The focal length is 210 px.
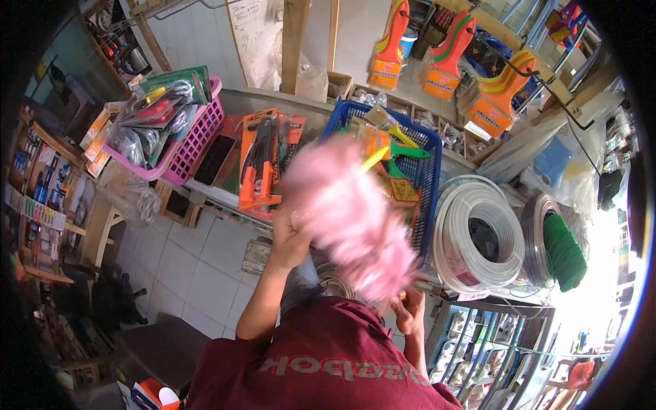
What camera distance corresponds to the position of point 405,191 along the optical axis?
0.430 m

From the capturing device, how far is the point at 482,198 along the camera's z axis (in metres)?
0.373

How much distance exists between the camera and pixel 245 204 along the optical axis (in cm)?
42.2

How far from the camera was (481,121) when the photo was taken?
318mm

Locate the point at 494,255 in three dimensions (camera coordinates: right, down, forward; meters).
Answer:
(0.393, 0.115, 0.360)

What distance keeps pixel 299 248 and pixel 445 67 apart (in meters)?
0.380

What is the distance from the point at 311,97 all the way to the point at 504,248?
79.1 centimetres

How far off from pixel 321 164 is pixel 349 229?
0.228 feet

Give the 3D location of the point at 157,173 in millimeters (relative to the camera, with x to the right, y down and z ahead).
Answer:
(-368, -69, 342)

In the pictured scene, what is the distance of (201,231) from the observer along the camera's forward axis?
1.439 meters

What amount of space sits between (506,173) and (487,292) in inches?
13.30

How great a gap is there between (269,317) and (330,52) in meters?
1.981

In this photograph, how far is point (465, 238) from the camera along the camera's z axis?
1.087 ft

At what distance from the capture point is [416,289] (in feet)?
1.058

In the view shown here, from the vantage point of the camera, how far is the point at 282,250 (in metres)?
0.252

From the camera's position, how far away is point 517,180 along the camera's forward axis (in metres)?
0.477

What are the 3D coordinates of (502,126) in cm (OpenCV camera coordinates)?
(36.3, -16.3, 29.0)

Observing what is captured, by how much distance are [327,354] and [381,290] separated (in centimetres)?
11.9
